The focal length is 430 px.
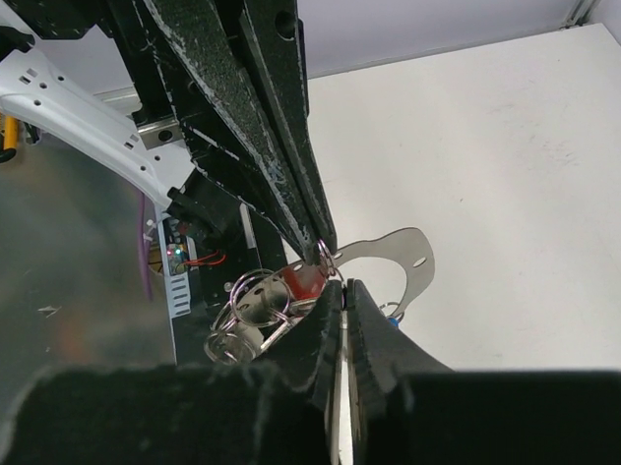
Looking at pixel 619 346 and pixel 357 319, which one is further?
pixel 619 346

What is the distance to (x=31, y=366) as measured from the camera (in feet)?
1.803

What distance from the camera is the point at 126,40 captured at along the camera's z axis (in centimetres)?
15.6

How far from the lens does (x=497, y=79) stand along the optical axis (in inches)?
28.24

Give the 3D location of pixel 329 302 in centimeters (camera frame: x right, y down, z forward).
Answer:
(0.5, 1.9, 11.8)

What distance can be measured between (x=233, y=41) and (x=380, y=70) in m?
0.647

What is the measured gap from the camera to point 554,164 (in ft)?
2.091

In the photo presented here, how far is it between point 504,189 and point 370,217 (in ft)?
0.697

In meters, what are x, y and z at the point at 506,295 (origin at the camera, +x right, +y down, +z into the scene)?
(0.266, 0.085, 0.552)

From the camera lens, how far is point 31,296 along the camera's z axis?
1.931ft

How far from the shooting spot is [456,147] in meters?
0.659

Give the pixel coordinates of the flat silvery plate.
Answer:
(407, 257)

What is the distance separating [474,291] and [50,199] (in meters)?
0.621

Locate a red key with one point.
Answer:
[302,281]

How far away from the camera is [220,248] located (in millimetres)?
593

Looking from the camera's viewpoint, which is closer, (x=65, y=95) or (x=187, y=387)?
(x=187, y=387)

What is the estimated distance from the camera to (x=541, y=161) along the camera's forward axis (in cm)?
64.1

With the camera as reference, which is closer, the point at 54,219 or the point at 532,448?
the point at 532,448

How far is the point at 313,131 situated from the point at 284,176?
1.818 feet
